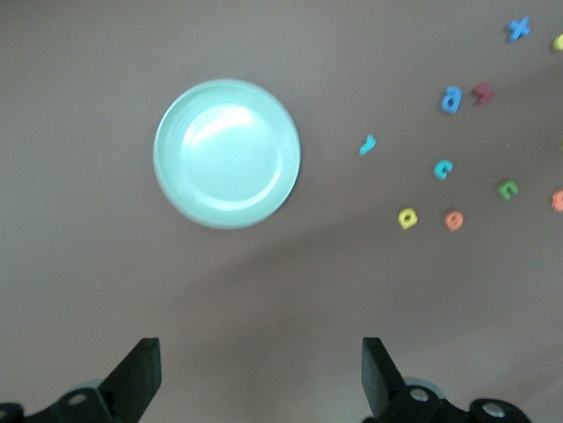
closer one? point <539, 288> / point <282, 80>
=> point <282, 80>
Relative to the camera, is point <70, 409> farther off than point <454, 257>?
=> No.
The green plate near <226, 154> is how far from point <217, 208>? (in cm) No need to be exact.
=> 8 cm or so.
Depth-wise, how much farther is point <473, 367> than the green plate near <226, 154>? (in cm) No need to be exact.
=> About 10 cm.
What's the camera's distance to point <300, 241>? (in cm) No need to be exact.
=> I'd estimate 53 cm.
